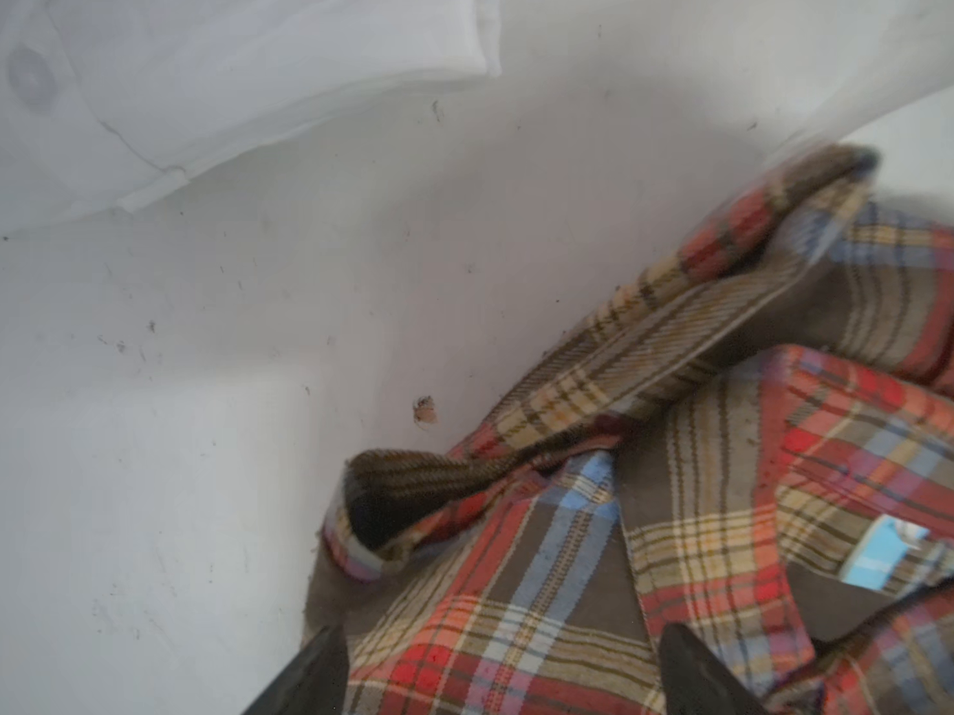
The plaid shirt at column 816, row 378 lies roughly 108 millimeters from the fingertips.
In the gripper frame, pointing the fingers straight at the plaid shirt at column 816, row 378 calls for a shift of 95 millimeters right and 34 millimeters up.
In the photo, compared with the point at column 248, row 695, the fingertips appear higher.
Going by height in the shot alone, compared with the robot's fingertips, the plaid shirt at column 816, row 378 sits higher.
